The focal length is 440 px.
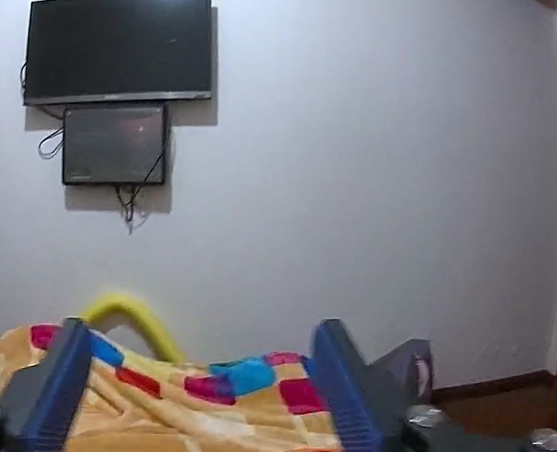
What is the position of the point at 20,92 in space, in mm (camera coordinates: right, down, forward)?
(-1010, -542, 1492)

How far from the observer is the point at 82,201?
156.9cm

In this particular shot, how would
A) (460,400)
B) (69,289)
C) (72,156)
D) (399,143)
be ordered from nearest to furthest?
(72,156) < (69,289) < (399,143) < (460,400)

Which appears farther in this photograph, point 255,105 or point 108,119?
point 255,105

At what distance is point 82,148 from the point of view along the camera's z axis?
4.840 ft

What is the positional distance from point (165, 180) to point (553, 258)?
1843 mm

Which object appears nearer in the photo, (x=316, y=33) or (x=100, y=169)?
(x=100, y=169)

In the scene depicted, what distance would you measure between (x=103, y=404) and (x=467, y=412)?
1.638 meters

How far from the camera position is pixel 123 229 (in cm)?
160.1

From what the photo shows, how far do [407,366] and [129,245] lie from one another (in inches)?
44.96

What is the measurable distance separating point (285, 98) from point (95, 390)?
124.3 cm

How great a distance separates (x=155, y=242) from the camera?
162.1cm

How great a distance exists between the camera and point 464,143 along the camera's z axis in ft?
5.761

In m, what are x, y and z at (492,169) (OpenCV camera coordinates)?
(0.952, -0.237, 1.786)

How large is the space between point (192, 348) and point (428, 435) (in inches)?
66.67

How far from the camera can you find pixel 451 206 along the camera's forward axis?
1772mm

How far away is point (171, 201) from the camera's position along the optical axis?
5.301ft

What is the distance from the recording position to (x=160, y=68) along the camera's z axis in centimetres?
149.0

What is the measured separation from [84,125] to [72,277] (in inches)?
23.35

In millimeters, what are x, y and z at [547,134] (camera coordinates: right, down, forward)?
(1317, -418, 1821)

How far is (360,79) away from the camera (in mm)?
1670

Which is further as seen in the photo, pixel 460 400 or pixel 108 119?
pixel 460 400

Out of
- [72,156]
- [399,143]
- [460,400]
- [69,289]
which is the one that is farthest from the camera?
[460,400]
